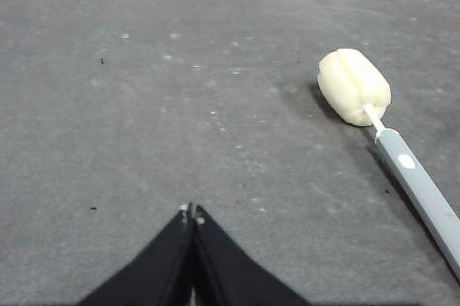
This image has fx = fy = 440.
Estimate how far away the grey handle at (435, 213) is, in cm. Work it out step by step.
Real span ≈ 1.9 cm
Opposite edges: (425, 221), (449, 205)
Span in the image = √((449 − 425)² + (221 − 205)²) = 29 px
Distance from the camera = focal length × real span ÷ span in the image = 440 × 1.9 ÷ 29 = 28.8 cm
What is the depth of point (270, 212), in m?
0.301
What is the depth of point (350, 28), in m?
0.630
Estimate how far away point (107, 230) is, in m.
0.280
